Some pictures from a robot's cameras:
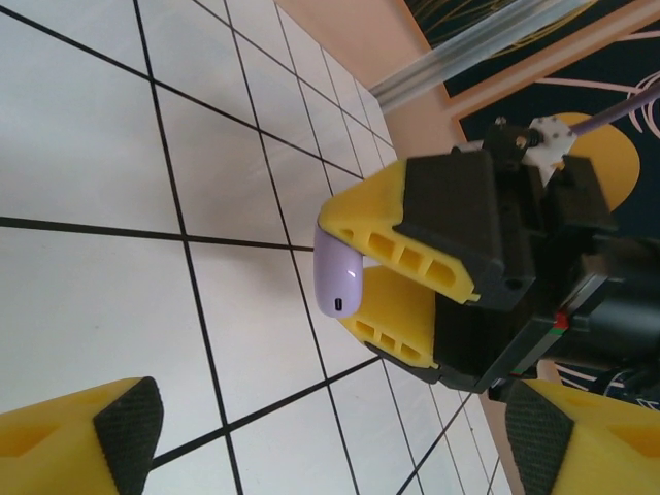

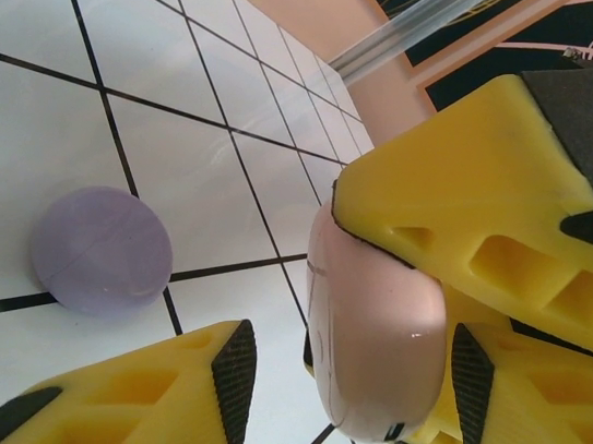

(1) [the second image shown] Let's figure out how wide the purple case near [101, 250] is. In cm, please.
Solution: 4.8 centimeters
